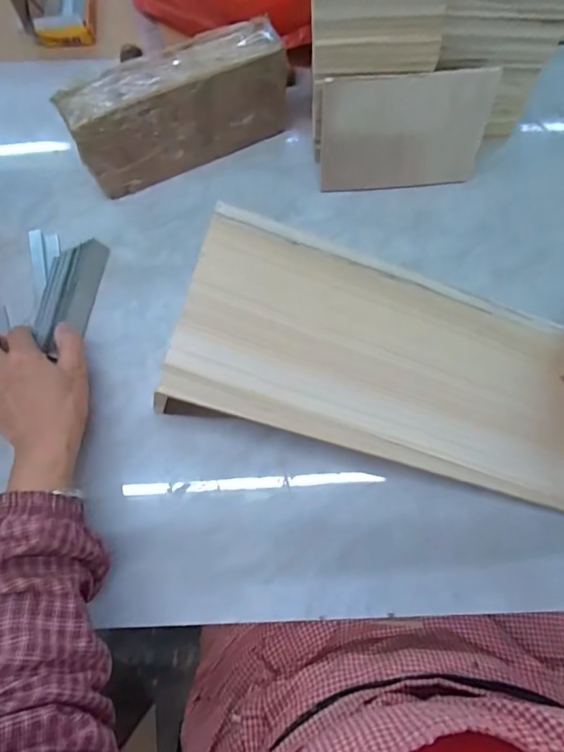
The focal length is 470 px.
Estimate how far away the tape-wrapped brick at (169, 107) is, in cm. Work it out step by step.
Endpoints: (76, 149), (288, 63)
Physical size ≈ 22.4 cm
Size in pixels = √((288 - 76)² + (149 - 63)²) = 229 px
Distance = focal length · physical size / size in pixels = 470 · 22.4 / 229 = 46.0 cm
